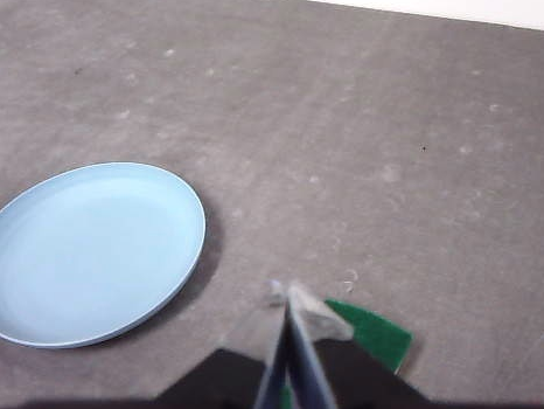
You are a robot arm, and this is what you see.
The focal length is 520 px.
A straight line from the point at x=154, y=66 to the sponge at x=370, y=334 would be 490 mm long.
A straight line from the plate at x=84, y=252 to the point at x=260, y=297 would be 165 mm long.
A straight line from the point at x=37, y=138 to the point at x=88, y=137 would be 58 mm long.
